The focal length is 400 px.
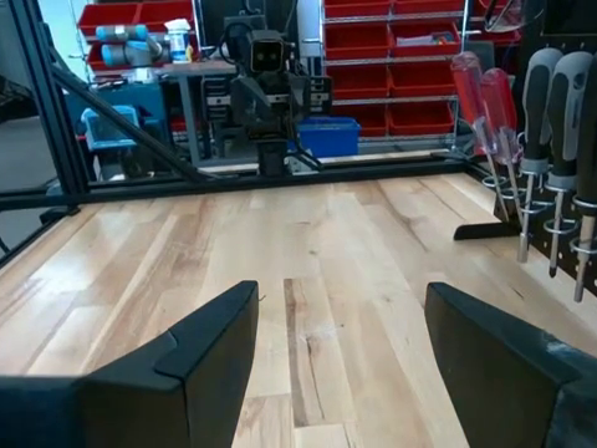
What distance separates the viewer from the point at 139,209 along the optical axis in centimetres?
69.1

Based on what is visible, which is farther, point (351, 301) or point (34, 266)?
point (34, 266)

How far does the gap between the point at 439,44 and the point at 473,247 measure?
3554mm

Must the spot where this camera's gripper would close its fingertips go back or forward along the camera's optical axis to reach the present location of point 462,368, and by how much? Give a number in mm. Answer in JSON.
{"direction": "back", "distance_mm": 23}

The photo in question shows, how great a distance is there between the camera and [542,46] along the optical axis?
0.337 m

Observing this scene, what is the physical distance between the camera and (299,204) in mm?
662

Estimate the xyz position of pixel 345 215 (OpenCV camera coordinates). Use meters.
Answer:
(0.070, -0.012, 0.606)

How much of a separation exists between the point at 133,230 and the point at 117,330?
9.86 inches

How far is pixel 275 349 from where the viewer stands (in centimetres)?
34.6

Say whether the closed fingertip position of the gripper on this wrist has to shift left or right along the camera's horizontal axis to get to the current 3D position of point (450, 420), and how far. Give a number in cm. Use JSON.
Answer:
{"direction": "right", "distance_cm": 9.1}

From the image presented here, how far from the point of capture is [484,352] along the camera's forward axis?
0.078 meters

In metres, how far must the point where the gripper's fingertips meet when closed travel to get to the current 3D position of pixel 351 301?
0.304

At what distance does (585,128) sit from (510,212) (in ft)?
0.720

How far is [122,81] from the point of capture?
7.745 feet

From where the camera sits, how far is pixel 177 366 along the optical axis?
0.200 feet

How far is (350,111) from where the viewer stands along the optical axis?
3.731 m

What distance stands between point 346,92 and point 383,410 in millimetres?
3650

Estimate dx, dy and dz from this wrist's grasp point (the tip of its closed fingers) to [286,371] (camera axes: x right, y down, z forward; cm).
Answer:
(-2.2, 9.9, 21.3)

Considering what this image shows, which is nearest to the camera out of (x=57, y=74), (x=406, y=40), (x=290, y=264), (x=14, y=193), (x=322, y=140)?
(x=290, y=264)

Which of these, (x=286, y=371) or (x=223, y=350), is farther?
(x=286, y=371)

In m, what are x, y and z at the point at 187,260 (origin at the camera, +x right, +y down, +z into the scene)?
(-0.139, 0.046, 0.508)

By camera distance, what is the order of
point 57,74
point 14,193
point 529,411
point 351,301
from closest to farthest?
1. point 529,411
2. point 351,301
3. point 57,74
4. point 14,193

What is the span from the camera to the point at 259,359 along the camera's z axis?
33.6 centimetres

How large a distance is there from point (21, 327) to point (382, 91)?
3.652 m

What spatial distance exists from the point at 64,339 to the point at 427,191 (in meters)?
0.562

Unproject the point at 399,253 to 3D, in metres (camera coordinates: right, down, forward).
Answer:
(0.124, 0.036, 0.488)
